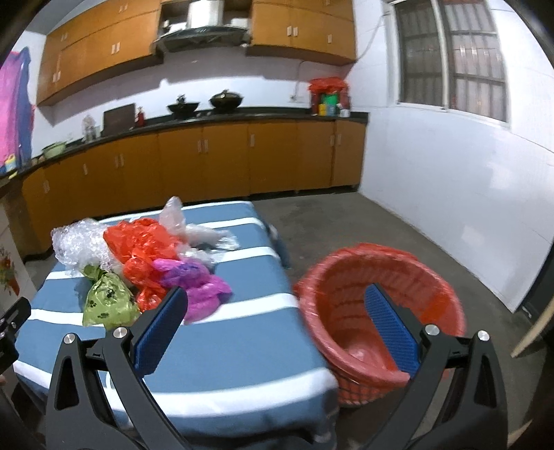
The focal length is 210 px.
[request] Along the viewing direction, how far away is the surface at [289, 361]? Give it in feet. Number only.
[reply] 0.7
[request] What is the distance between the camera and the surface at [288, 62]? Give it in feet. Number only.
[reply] 6.0
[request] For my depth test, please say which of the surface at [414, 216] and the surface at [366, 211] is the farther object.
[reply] surface at [366, 211]
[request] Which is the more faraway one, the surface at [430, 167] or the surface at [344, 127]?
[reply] surface at [344, 127]
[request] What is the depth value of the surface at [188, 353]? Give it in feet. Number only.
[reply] 0.7
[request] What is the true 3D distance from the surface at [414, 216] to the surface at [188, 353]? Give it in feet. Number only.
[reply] 5.8
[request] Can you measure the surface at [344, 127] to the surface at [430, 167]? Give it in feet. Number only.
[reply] 2.9
